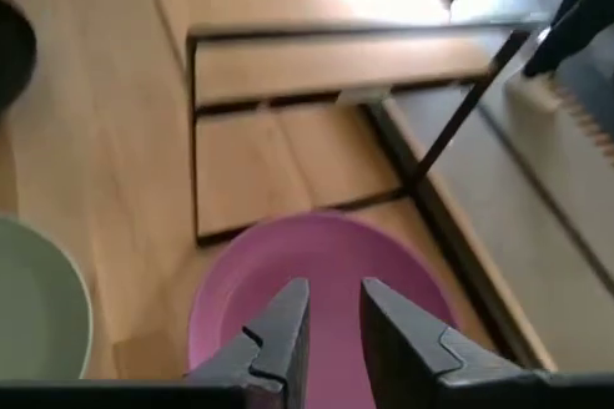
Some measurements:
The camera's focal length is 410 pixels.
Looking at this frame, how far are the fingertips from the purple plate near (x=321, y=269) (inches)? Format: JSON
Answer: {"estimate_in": 8.3}
